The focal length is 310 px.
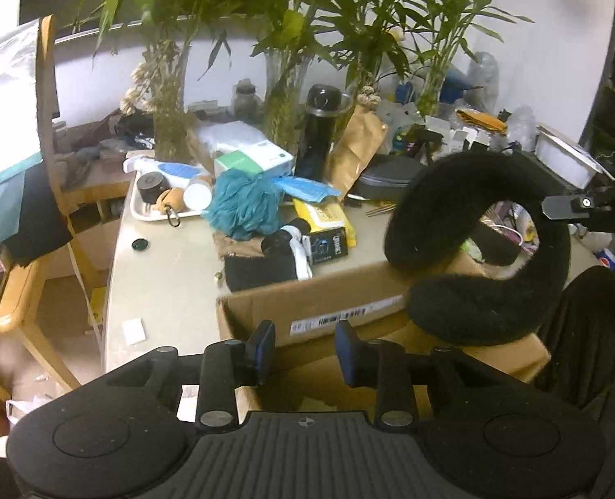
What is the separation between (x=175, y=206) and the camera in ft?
1.681

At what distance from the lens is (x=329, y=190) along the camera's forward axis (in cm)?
55.8

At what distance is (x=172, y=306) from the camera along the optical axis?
0.400 m

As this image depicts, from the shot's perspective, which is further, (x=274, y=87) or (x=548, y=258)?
(x=274, y=87)

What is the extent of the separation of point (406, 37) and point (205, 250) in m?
1.204

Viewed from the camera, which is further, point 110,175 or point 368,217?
point 110,175

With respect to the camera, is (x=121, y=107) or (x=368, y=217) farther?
(x=368, y=217)

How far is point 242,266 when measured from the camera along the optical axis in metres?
0.425

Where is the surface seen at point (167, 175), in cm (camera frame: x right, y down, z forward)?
(-29.0, -15.5, 57.4)

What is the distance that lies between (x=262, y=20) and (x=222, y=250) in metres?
0.501

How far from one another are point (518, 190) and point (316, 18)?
66.0 cm

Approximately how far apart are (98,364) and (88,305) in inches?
6.91

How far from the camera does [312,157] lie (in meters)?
0.589

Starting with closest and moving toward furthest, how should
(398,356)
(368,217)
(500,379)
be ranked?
1. (500,379)
2. (398,356)
3. (368,217)

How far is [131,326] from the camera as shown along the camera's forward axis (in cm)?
36.2

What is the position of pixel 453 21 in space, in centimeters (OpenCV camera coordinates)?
(40.7, -64.0, 60.2)

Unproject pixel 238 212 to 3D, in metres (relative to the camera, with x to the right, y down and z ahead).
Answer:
(-0.106, -0.058, 0.460)

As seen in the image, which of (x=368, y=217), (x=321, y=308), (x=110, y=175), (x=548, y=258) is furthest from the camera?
(x=110, y=175)

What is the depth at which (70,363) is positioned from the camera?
0.673 m

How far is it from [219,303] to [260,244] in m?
0.295

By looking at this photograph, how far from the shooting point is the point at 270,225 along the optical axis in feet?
1.628

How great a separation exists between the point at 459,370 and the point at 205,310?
0.379m

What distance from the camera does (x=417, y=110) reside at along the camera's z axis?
2.652ft
